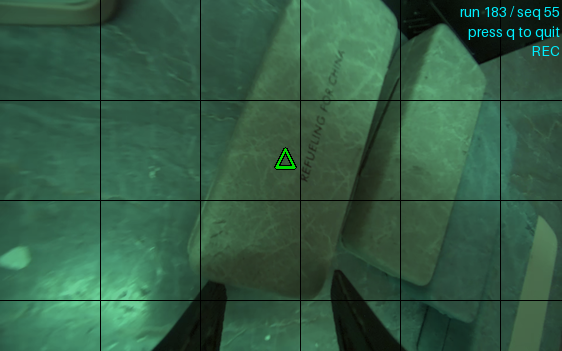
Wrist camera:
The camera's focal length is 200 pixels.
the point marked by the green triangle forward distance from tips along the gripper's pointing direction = 0.019 m
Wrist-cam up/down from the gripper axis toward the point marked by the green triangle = up
